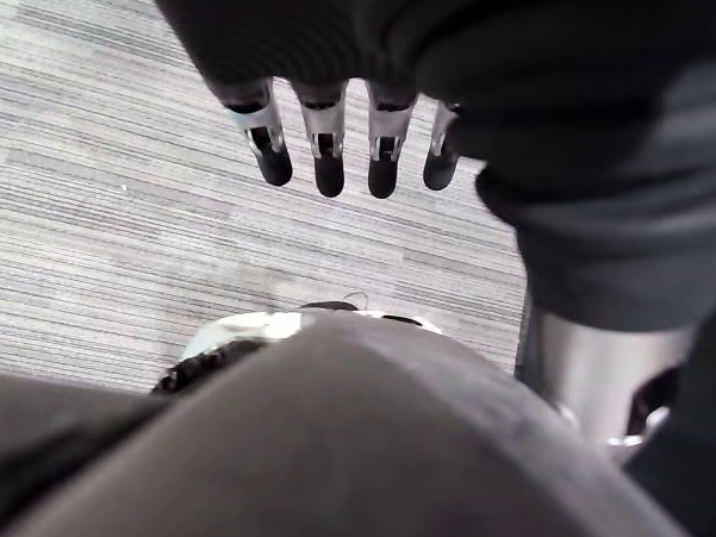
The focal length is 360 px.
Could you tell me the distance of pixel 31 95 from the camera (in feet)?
1.834

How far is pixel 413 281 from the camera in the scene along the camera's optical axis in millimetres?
633

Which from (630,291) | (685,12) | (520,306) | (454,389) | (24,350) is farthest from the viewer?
(520,306)

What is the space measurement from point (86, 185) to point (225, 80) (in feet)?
1.985

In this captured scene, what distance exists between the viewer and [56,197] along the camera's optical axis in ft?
1.799

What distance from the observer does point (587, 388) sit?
0.084 meters

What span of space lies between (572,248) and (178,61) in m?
0.719

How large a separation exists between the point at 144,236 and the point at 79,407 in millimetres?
567

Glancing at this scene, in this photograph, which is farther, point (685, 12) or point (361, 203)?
point (361, 203)

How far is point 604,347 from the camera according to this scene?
0.241ft

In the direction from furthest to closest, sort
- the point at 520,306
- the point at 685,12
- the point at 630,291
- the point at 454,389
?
1. the point at 520,306
2. the point at 454,389
3. the point at 630,291
4. the point at 685,12

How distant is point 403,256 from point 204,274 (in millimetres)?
329

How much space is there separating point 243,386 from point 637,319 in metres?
0.086

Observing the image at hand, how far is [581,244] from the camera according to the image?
0.198 ft

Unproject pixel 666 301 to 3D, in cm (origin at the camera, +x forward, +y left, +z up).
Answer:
(6.4, -5.6, -0.6)

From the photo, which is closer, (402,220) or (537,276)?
(537,276)

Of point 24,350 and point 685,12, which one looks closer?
point 685,12

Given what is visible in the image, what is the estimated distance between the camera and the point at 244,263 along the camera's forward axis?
1.921ft

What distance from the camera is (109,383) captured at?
52.7cm

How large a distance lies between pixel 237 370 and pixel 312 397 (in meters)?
0.023

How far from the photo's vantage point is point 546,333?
0.273 ft

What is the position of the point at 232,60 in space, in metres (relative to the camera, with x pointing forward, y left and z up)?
(0.082, 0.027, 0.046)

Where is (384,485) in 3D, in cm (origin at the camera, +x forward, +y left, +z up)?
(7.1, -0.5, -4.3)
